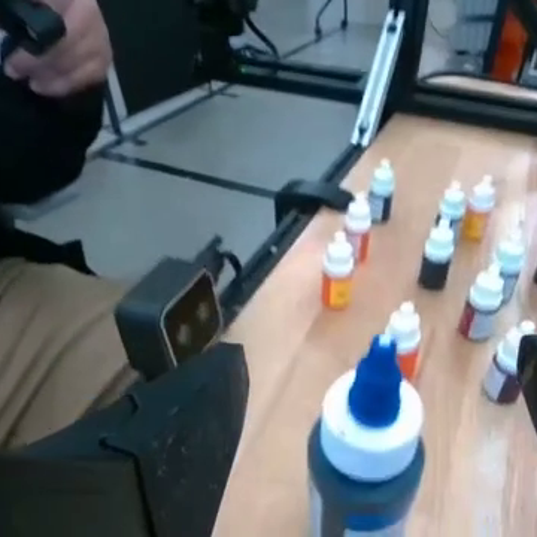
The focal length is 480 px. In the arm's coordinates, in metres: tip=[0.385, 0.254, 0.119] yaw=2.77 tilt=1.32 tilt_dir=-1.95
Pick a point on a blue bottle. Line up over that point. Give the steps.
Blue bottle: at (364, 472)
Where the gripper would land: (381, 399)
Offset right in the image ≈ -0.004 m
Offset up in the image ≈ -0.005 m
Image right, in the arm's axes = (cos(yaw), sin(yaw)) = (cos(2.77), sin(2.77)) = (-0.932, 0.363)
Image up, in the arm's axes = (-sin(yaw), cos(yaw)) = (-0.363, -0.932)
Move = offset right × image right + offset up × image up = -0.004 × (-0.932, 0.363) + (-0.005) × (-0.363, -0.932) = (0.006, 0.003) m
Goal = tip + move = (0.385, 0.254) + (0.006, 0.003) = (0.391, 0.257) m
Length of the move = √(0.006² + 0.003²) = 0.007 m
Lined up already (within 0.02 m)? 0.007 < 0.02, so yes
